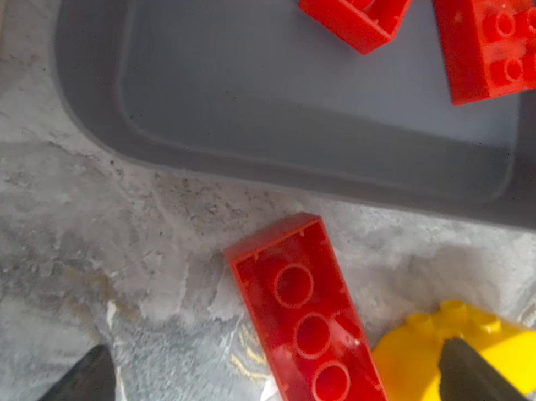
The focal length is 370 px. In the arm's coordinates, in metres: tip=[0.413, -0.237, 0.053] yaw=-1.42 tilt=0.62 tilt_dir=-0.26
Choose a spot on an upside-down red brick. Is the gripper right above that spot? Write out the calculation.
Upside-down red brick: pixel (306, 337)
Where the gripper would land: (256, 337)
Offset right in the image ≈ 0.017 m
Offset up in the image ≈ -0.003 m
Image right, in the arm's axes = (cos(yaw), sin(yaw)) = (cos(-1.42), sin(-1.42)) = (0.150, -0.989)
Image up, in the arm's axes = (-sin(yaw), cos(yaw)) = (0.989, 0.150)
Move = offset right * image right + offset up * image up = 0.017 * (0.150, -0.989) + (-0.003) * (0.989, 0.150) = (0.000, -0.017) m
Target = tip + move = (0.413, -0.237) + (0.000, -0.017) = (0.413, -0.254) m
Length of the move = sqrt(0.000^2 + (-0.017)^2) = 0.017 m
Lined up (within 0.02 m)? 0.017 < 0.02, so yes
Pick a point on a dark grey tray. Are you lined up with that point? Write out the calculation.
Dark grey tray: pixel (88, 40)
Where the gripper would land: (256, 337)
Offset right in the image ≈ -0.049 m
Offset up in the image ≈ 0.080 m
Image right, in the arm's axes = (cos(yaw), sin(yaw)) = (cos(-1.42), sin(-1.42)) = (0.150, -0.989)
Image up, in the arm's axes = (-sin(yaw), cos(yaw)) = (0.989, 0.150)
Move = offset right * image right + offset up * image up = -0.049 * (0.150, -0.989) + 0.080 * (0.989, 0.150) = (0.072, 0.060) m
Target = tip + move = (0.413, -0.237) + (0.072, 0.060) = (0.485, -0.177) m
Length of the move = sqrt(0.072^2 + 0.060^2) = 0.094 m
Lined up (within 0.02 m)? 0.094 >= 0.02, so no
